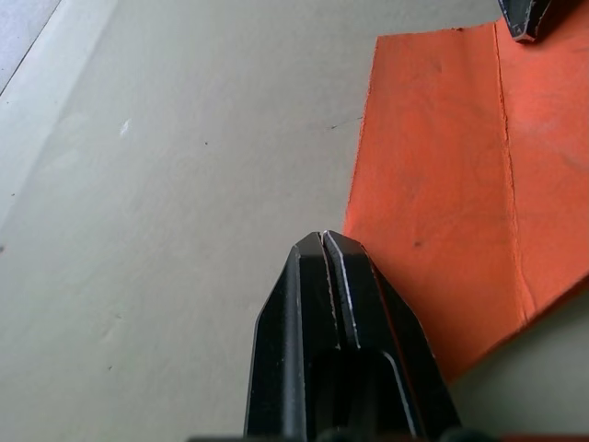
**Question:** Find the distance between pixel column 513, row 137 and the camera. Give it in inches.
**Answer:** 4.0 inches

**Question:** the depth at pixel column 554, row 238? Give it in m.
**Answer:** 0.085 meters

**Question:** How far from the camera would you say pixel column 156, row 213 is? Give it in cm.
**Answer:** 12.4 centimeters

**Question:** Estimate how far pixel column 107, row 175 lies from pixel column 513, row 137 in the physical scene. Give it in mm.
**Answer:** 140 millimeters

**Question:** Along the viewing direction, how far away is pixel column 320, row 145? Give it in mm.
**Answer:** 120 millimeters

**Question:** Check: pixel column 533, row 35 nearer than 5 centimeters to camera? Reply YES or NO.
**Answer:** NO

